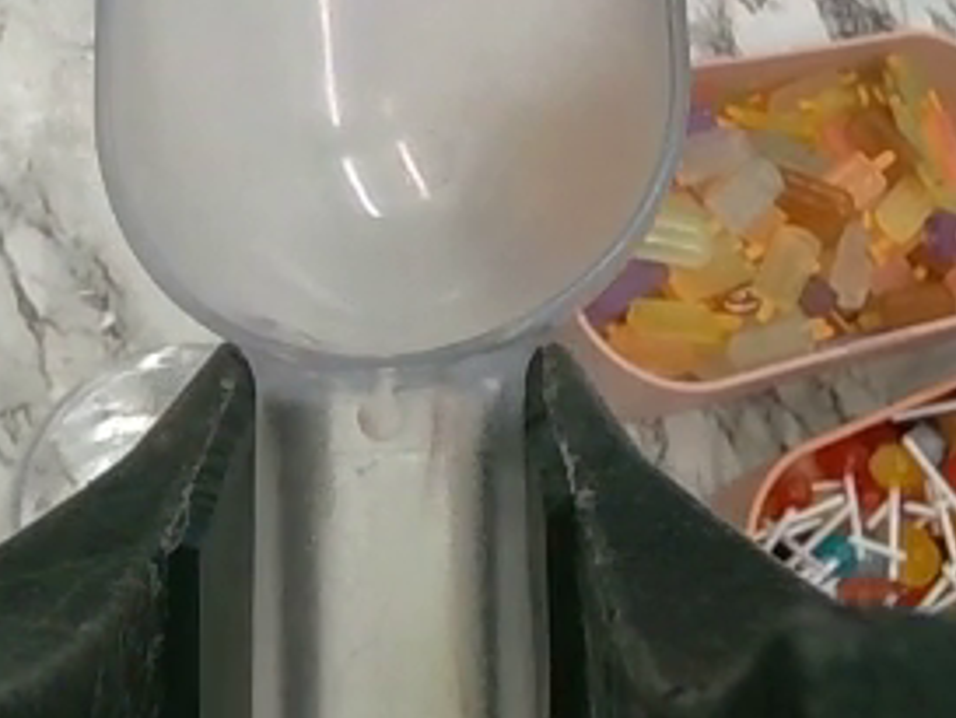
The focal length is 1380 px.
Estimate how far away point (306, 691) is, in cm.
12.1
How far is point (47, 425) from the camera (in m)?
0.37
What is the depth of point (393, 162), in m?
0.14
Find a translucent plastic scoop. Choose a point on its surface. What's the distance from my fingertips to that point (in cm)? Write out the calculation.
Where the fingertips would meet: at (415, 376), depth ≈ 14.9 cm
Translucent plastic scoop: at (393, 12), depth ≈ 14.5 cm
Forward = object depth - fingertip depth = 14.5 - 14.9 = -0.4 cm
Right of the fingertips ≈ -0.2 cm
Down from the fingertips ≈ -3.9 cm
Straight-line distance = sqrt(forward^2 + right^2 + down^2) = sqrt((-0.4)^2 + (-0.2)^2 + (-3.9)^2) = 3.9 cm
